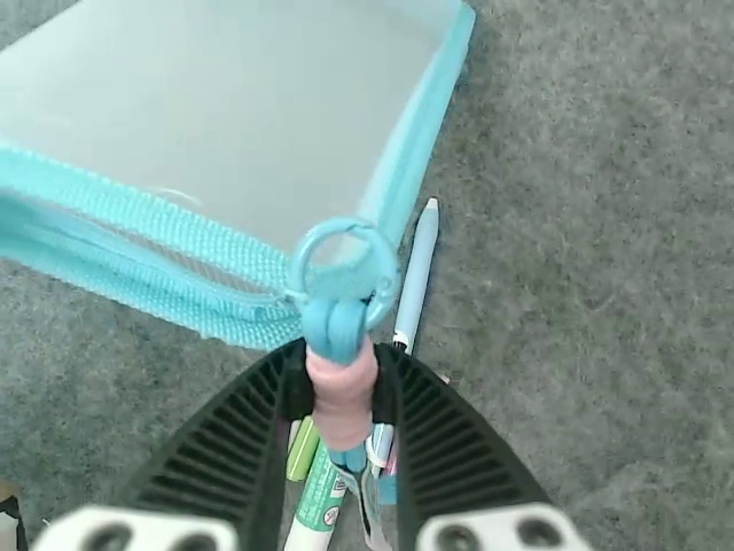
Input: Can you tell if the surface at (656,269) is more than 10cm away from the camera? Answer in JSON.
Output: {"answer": true}
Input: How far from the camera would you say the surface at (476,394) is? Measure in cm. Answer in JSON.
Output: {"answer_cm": 26.0}
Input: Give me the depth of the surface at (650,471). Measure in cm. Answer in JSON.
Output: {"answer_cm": 26.1}
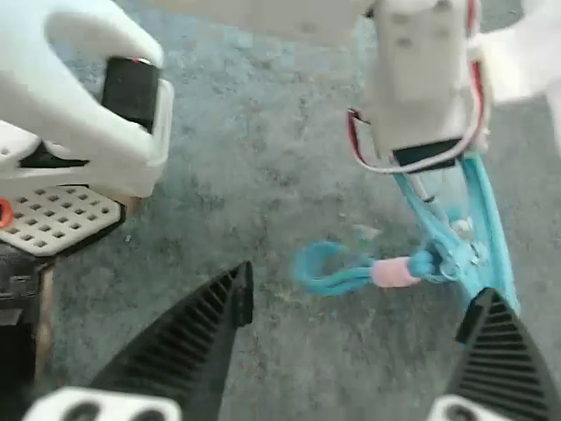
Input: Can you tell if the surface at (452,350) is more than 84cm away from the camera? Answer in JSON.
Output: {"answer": false}
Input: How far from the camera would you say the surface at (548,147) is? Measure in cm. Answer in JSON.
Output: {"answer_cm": 47.3}
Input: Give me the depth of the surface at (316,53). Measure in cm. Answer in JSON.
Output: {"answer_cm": 37.8}
